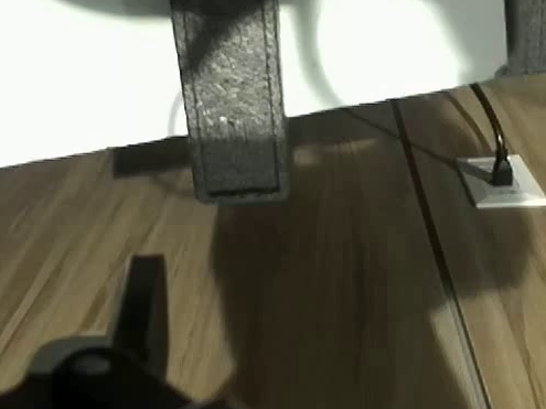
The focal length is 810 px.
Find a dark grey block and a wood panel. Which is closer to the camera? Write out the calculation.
Dark grey block: at (234, 87), depth ≈ 38.6 cm
Wood panel: at (68, 276), depth ≈ 90.2 cm
Compare the depths: 38.6 < 90.2
Closer: dark grey block
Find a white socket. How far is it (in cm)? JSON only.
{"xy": [510, 196], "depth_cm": 96.1}
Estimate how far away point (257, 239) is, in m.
0.931
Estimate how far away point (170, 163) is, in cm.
117.0
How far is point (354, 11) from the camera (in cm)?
40.0
